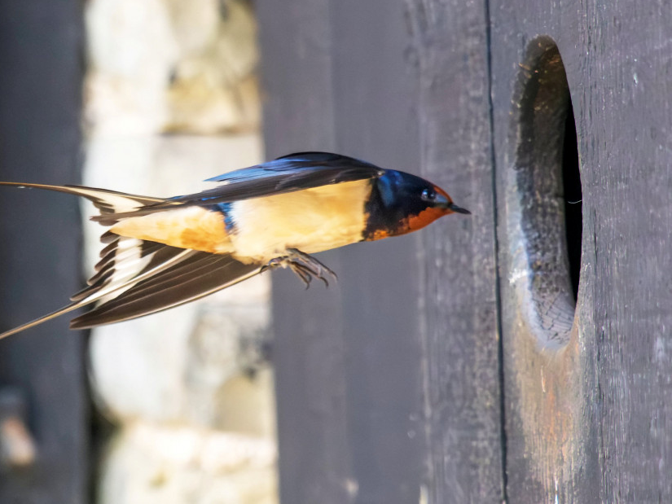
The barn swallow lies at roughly 0.433m from the camera.
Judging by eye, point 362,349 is 0.707m from the camera.
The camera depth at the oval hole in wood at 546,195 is 0.531m.
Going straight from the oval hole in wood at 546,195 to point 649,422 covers 0.130m.
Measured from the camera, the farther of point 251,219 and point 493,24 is point 493,24.
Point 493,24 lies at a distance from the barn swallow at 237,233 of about 0.162m.
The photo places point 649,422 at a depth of 0.422m.
